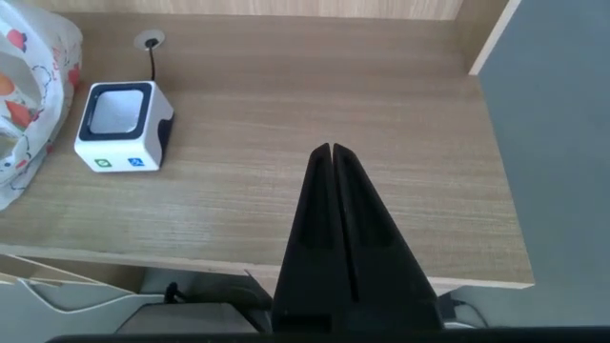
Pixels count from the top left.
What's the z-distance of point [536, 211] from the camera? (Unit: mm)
1173 mm

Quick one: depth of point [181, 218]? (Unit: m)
0.403 m

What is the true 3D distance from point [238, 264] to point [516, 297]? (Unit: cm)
106.3 cm

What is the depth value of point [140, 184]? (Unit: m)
0.429 m

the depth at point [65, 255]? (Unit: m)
0.407 m

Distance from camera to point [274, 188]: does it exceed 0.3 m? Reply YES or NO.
YES

